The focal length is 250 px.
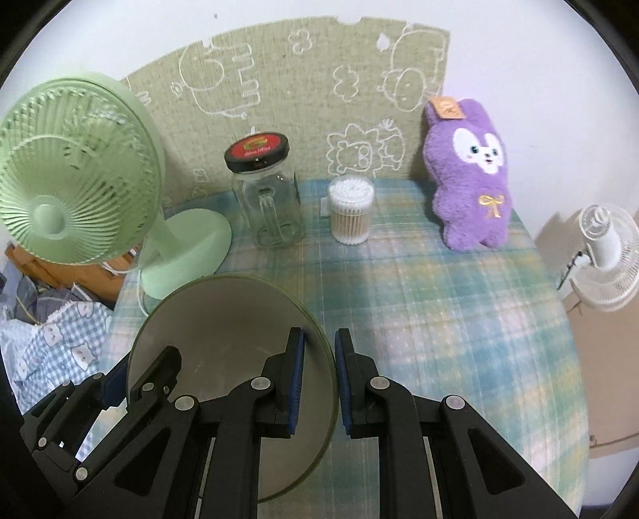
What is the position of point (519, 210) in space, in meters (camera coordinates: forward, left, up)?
(0.428, -0.482, 0.149)

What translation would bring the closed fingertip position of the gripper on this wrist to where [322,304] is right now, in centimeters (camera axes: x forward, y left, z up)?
(15.0, -0.4, 0.2)

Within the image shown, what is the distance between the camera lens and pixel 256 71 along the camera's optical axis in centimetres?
23.5

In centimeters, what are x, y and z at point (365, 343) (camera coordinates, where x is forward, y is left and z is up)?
(24.9, -4.9, -7.4)

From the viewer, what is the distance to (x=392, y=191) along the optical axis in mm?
373

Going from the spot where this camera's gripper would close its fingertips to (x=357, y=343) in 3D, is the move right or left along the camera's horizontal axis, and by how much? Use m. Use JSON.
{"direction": "right", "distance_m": 0.040}

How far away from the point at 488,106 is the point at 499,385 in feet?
1.311

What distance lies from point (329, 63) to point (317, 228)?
23.7 cm

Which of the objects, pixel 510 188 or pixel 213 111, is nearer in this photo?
pixel 213 111

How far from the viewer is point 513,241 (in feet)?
1.001

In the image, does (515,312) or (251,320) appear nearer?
(251,320)

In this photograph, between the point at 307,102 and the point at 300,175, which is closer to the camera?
the point at 307,102

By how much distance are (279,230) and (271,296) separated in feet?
0.580

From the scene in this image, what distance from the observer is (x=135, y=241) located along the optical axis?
208 mm

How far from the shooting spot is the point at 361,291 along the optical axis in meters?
0.284

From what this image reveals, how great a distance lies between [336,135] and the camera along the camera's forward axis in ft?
1.070

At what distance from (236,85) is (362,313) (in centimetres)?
34.1

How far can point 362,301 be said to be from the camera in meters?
0.277

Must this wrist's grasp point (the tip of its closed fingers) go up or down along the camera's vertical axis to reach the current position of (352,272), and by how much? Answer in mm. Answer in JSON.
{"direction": "up", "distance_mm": 38}

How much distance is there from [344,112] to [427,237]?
0.215 metres

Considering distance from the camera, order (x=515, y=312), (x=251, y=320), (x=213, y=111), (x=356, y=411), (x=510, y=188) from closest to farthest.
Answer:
1. (x=356, y=411)
2. (x=251, y=320)
3. (x=515, y=312)
4. (x=213, y=111)
5. (x=510, y=188)

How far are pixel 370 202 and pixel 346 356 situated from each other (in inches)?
8.60

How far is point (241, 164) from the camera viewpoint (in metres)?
0.221

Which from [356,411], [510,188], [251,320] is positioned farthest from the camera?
[510,188]

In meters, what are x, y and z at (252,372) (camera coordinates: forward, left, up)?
(0.156, 0.045, -0.068)

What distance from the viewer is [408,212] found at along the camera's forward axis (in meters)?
0.352

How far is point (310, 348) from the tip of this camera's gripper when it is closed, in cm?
1.2
